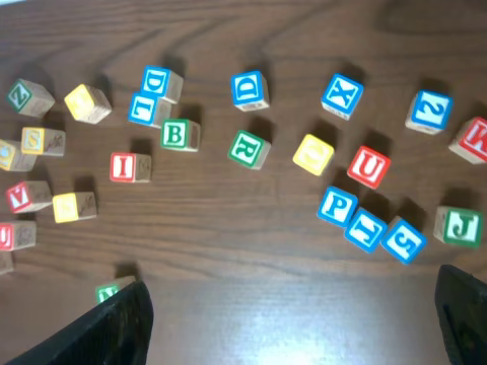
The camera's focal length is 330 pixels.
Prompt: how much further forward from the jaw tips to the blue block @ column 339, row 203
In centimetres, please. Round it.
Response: around 20cm

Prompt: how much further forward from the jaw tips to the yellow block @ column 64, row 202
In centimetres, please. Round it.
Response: around 25cm

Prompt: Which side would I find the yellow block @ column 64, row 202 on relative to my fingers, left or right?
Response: left

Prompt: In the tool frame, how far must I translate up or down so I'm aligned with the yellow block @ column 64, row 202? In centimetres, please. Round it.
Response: down: 10cm

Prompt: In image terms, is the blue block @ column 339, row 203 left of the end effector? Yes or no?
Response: no

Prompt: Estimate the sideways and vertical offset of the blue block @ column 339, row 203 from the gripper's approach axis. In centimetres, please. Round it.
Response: right: 5cm, down: 8cm

